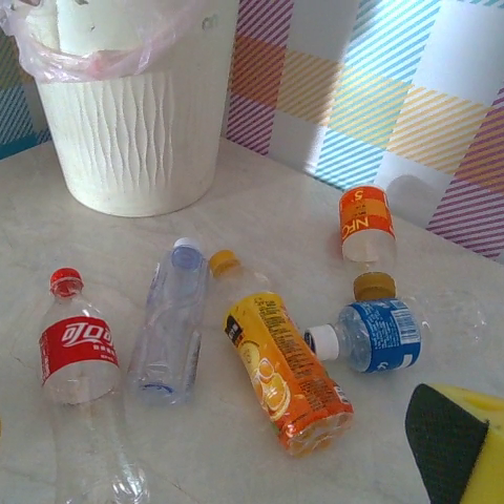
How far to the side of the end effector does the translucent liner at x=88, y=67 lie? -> 10.7 centimeters left to line up with the translucent liner at x=88, y=67.
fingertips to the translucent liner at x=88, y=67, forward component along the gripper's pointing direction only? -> 36.2 centimeters or so.
